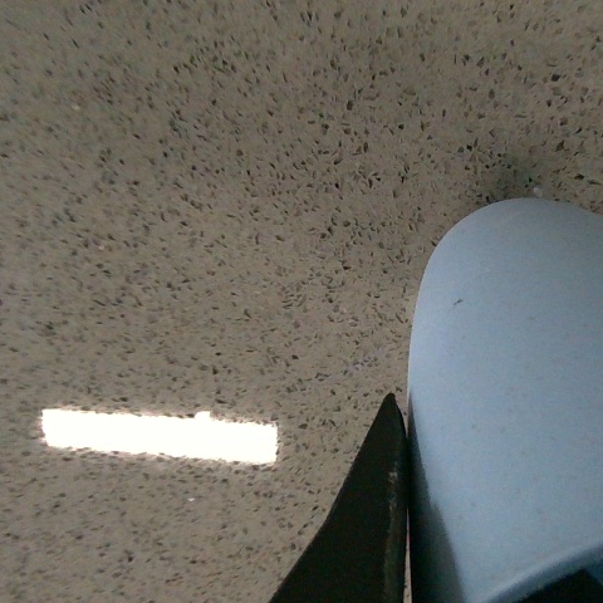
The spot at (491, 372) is 10.8 centimeters above the floor.
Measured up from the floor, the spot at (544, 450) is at 12.3 centimeters.
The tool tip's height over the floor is 8.2 centimeters.
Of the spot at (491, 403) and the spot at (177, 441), the spot at (177, 441) is lower.
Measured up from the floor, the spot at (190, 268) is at 0.0 centimeters.
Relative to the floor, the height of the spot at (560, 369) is 11.4 centimeters.
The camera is 18.0 centimeters above the floor.
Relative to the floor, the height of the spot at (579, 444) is 12.5 centimeters.
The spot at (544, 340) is 10.9 centimeters above the floor.
